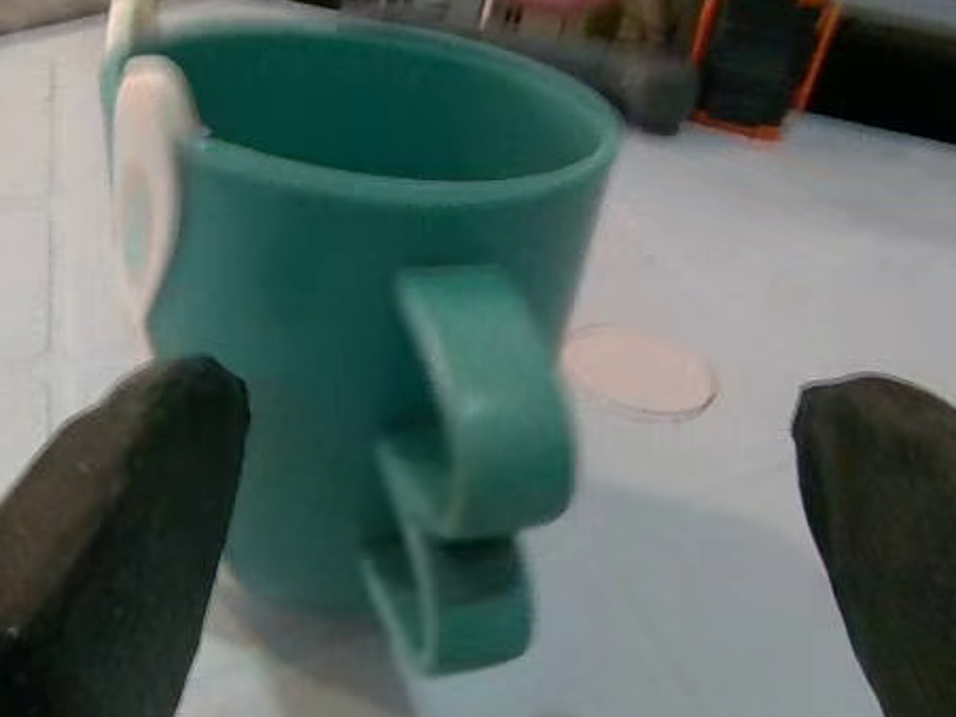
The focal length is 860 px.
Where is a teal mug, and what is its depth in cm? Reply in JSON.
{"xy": [357, 204], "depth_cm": 10.1}
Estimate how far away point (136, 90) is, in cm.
10.4
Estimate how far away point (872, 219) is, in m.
0.394
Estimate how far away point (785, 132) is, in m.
0.483
